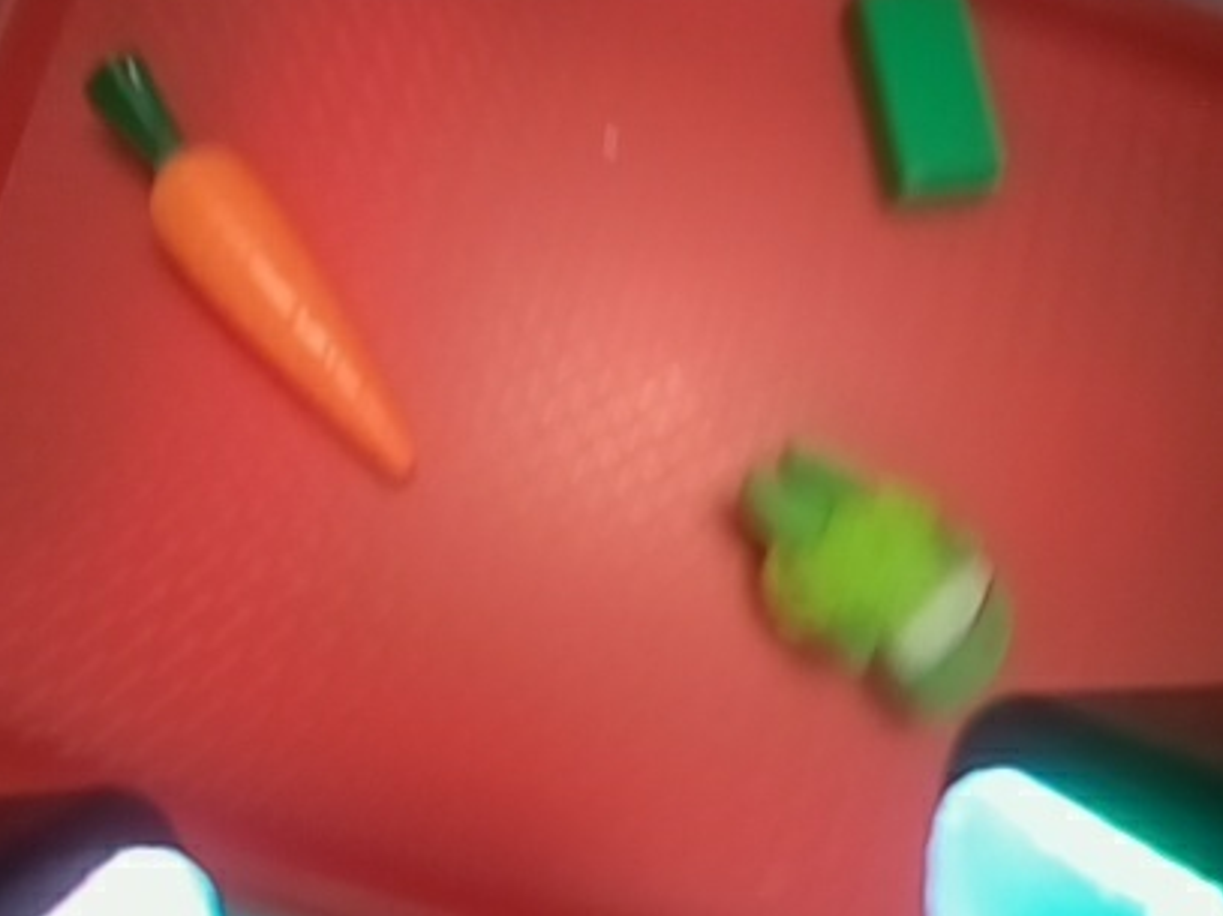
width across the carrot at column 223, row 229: 2.7 centimeters
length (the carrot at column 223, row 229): 12.4 centimeters
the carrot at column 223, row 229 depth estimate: 23.7 centimeters
